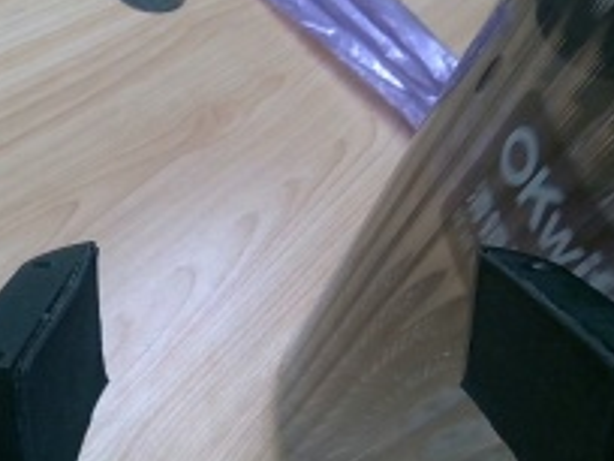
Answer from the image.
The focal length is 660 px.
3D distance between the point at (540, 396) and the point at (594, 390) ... 1 cm.
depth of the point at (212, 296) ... 31 cm.
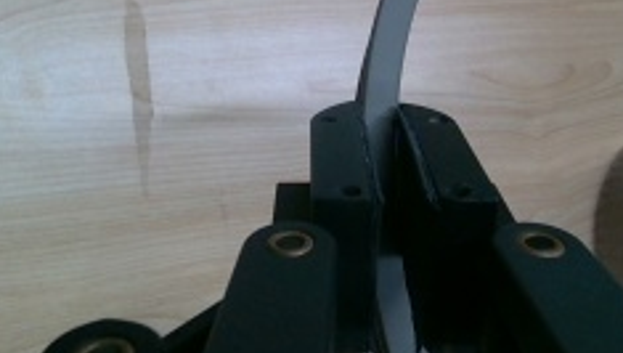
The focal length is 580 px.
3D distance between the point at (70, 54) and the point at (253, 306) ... 23 cm.
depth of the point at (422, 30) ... 34 cm.
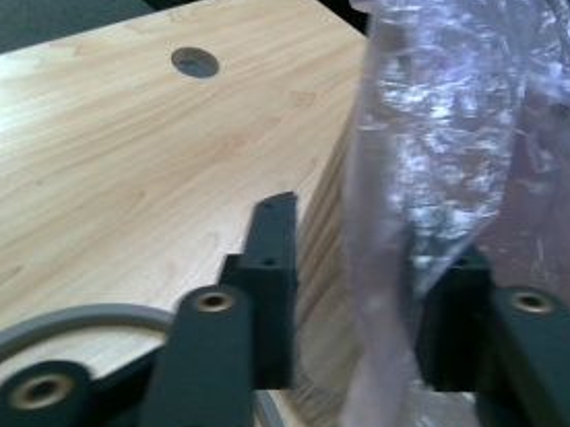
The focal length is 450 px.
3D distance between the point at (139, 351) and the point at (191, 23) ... 37 cm.
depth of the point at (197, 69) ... 46 cm.
